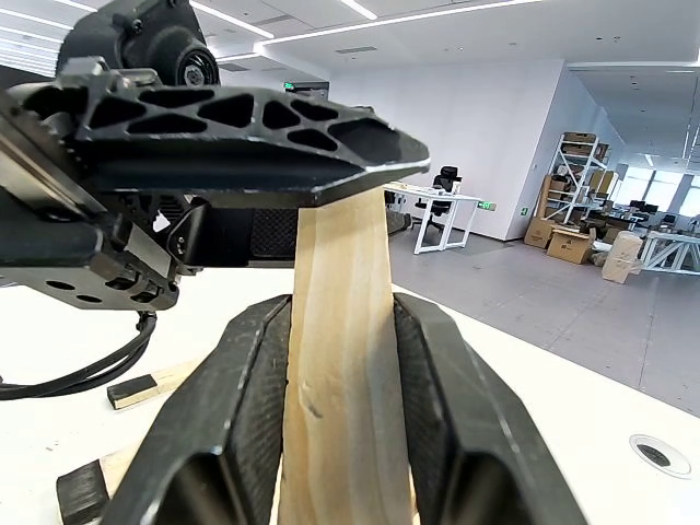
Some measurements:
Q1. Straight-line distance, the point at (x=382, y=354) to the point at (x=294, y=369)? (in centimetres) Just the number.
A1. 2.2

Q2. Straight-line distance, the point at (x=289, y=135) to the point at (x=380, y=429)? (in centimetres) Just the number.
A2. 7.1

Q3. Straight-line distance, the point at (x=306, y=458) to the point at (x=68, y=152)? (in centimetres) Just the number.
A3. 8.8

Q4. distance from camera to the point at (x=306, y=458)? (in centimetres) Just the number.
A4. 7.6

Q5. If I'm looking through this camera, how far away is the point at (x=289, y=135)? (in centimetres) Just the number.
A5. 7.5

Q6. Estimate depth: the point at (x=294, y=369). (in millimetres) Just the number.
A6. 82

